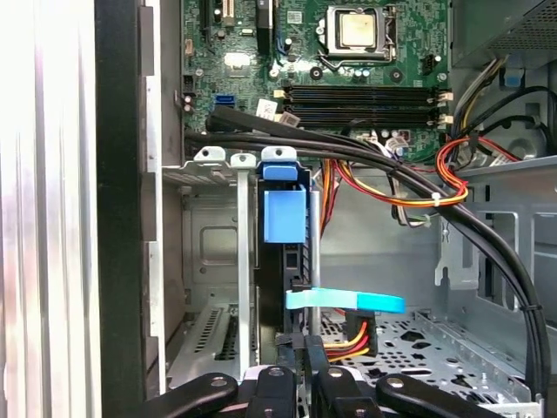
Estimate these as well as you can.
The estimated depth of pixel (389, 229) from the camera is 13.3 inches.
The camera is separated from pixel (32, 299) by 12.6 inches.
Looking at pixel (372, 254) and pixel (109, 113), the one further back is pixel (372, 254).
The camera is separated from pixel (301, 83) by 12.3 inches.
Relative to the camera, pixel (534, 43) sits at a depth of 11.2 inches.
